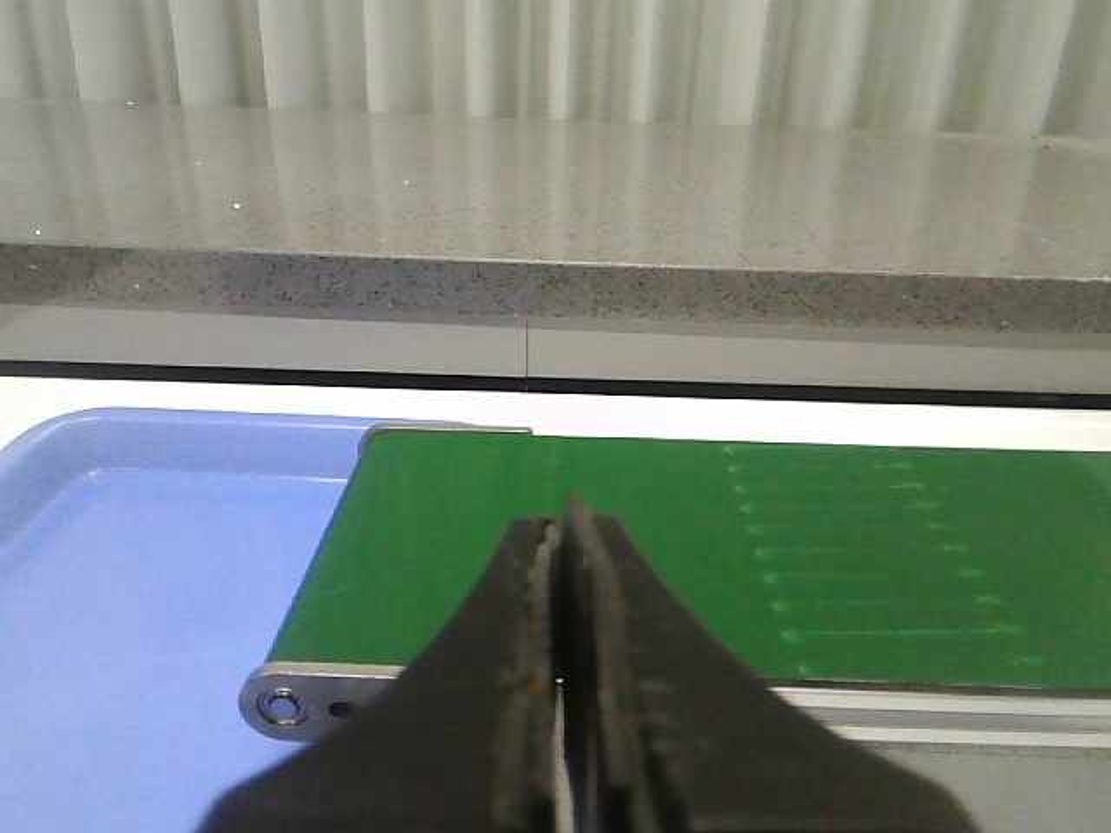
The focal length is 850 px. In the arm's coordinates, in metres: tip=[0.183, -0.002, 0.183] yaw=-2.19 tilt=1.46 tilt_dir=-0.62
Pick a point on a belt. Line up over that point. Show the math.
Belt: pixel (695, 554)
Spot straight below the gripper: below the picture
Error right in the picture: about 0.057 m
Error up in the picture: about 0.167 m
Picture right, in the arm's axes = (cos(yaw), sin(yaw)) = (cos(-2.19), sin(-2.19)) = (-0.580, -0.814)
Picture up, in the arm's axes = (-sin(yaw), cos(yaw)) = (0.814, -0.580)
Move = error right * picture right + error up * picture up = 0.057 * (-0.580, -0.814) + 0.167 * (0.814, -0.580) = (0.103, -0.143) m
New position = tip + move = (0.183, -0.002) + (0.103, -0.143) = (0.286, -0.145) m
Distance to move = sqrt(0.103^2 + (-0.143)^2) = 0.176 m
Lined up already (within 0.02 m)? 0.176 >= 0.02, so no
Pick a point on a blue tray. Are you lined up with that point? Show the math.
Blue tray: pixel (138, 571)
Spot straight below the gripper: below the picture
Error right in the picture: about -0.186 m
Error up in the picture: about 0.231 m
Picture right, in the arm's axes = (cos(yaw), sin(yaw)) = (cos(-2.19), sin(-2.19)) = (-0.580, -0.814)
Picture up, in the arm's axes = (-sin(yaw), cos(yaw)) = (0.814, -0.580)
Move = error right * picture right + error up * picture up = -0.186 * (-0.580, -0.814) + 0.231 * (0.814, -0.580) = (0.296, 0.017) m
New position = tip + move = (0.183, -0.002) + (0.296, 0.017) = (0.479, 0.015) m
Distance to move = sqrt(0.296^2 + 0.017^2) = 0.296 m
Lined up (within 0.02 m)? 0.296 >= 0.02, so no
